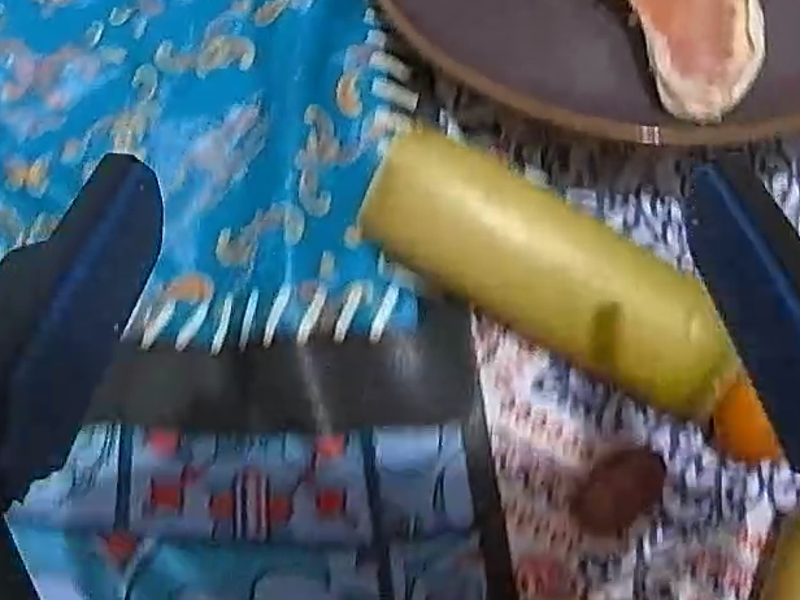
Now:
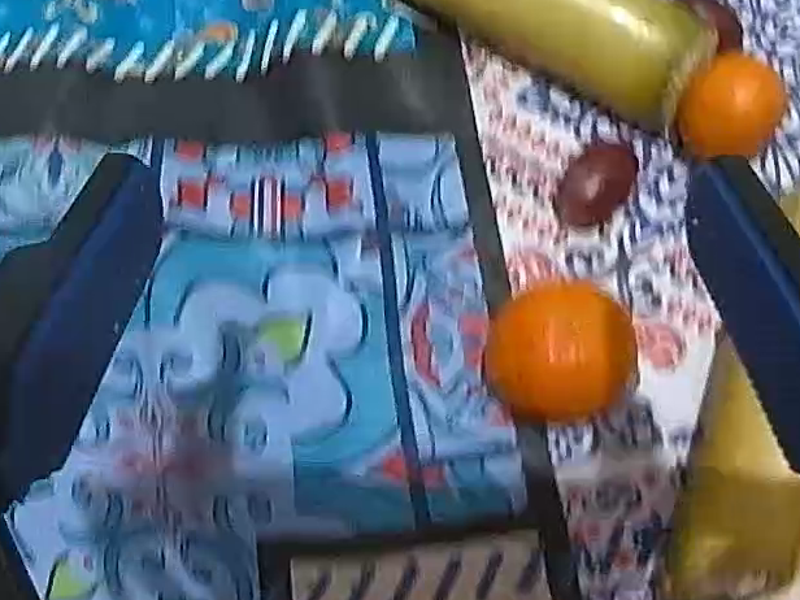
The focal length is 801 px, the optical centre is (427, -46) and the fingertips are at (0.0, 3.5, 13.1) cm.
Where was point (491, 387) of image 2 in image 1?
out of view
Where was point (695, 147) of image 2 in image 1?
[730, 446]
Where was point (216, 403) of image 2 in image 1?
out of view
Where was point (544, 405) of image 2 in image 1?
out of view
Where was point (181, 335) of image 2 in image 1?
out of view
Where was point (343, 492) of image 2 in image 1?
out of view
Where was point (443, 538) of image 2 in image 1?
out of view
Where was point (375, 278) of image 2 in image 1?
[371, 590]
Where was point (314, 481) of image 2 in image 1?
out of view
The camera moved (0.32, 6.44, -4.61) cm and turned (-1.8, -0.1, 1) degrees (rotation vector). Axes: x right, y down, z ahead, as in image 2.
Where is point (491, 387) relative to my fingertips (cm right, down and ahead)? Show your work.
Match in image 1: out of view, so can't triangulate
Depth by eye ≈ 17.1 cm
Right of the camera ≈ 1.5 cm
Down from the camera ≈ 10.4 cm
From the fingertips = (right, down, depth) - fingertips = (1.5, 10.4, 17.1) - (0.0, 3.5, 13.1) = (1.5, 6.9, 4.0) cm
Would closing now pinch that exact spot? no
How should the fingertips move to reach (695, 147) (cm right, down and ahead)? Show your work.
Match in image 1: (730, 446)
Lens distortion: too large to triangulate
Depth by eye ≈ 21.4 cm
Right of the camera ≈ 7.6 cm
Down from the camera ≈ 5.5 cm
From the fingertips = (right, down, depth) - fingertips = (7.6, 5.5, 21.4) - (0.0, 3.5, 13.1) = (7.6, 2.0, 8.3) cm
Would closing now pinch that exact spot? no
